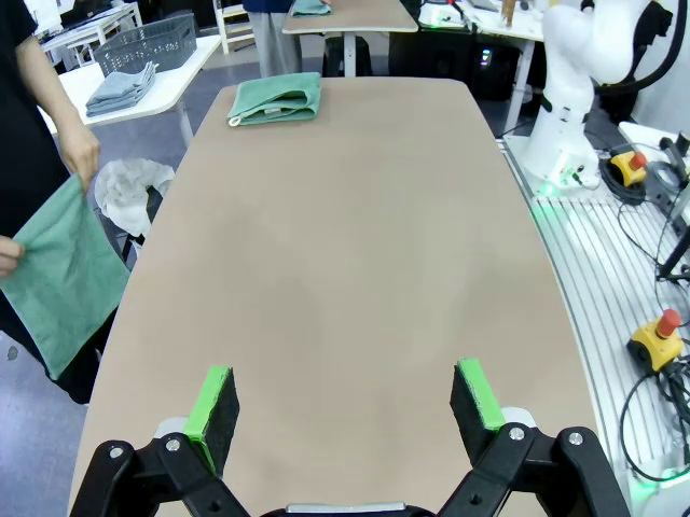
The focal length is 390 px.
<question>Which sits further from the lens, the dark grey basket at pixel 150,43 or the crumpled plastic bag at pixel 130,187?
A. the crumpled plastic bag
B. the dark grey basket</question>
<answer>A. the crumpled plastic bag</answer>
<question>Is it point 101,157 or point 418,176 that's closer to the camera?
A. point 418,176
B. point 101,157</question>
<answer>A. point 418,176</answer>
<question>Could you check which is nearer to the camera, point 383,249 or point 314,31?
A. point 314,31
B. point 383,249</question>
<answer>B. point 383,249</answer>
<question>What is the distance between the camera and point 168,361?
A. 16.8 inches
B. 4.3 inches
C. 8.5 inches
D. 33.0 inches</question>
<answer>A. 16.8 inches</answer>
